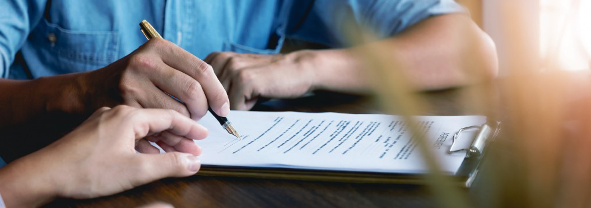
Length of the straight line joining the fountain pen at 221,119 and the metal clipboard clip at 478,139, in centimeters? Roughly is fine. Leave out the unit.
Answer:
24
Which has the larger distance to the camera, the clipboard at 372,178 or the fountain pen at 221,119?
Answer:
fountain pen
Taking depth into account, what's the distance between the clipboard at 372,178 and the white document at 332,141, in centimeters? Roughly is fine. Leave out the unit.
Answer:
9
Give me the depth of the metal clipboard clip at 478,139. (Unit: centimeters) Roughly is fine. Leave out the unit.
Answer:
71
